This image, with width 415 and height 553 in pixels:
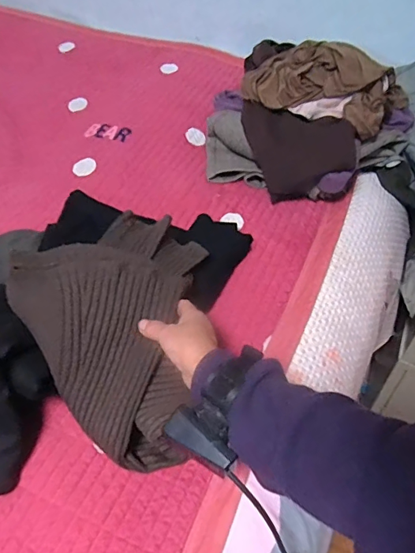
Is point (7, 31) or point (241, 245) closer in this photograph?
point (241, 245)

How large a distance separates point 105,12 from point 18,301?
98.3 centimetres

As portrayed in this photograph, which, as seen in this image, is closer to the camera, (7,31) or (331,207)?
(331,207)

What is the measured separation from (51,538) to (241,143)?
654 mm

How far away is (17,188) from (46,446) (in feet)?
1.500

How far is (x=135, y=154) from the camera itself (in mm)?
839

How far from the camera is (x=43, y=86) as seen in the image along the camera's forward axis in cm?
101.9

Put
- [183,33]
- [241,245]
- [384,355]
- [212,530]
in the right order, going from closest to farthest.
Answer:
[212,530], [241,245], [183,33], [384,355]

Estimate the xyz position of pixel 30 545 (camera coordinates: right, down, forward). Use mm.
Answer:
(-171, 261, 470)

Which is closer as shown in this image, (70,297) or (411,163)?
(70,297)

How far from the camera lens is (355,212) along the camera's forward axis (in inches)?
30.81

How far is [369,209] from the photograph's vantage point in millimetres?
798

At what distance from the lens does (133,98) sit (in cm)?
94.3

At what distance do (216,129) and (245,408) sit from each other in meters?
0.600

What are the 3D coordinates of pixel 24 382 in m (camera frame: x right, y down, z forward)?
(-0.190, 0.109, 0.496)

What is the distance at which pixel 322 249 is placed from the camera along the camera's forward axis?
0.710m

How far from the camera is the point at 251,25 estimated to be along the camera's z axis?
1.083m

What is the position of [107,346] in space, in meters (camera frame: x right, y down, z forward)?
(-0.110, 0.076, 0.517)

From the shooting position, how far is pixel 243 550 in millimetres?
478

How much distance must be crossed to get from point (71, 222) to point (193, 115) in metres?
0.377

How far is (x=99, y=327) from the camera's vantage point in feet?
1.698

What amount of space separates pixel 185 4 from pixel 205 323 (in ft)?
3.075

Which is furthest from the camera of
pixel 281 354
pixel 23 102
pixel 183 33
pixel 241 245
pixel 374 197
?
pixel 183 33
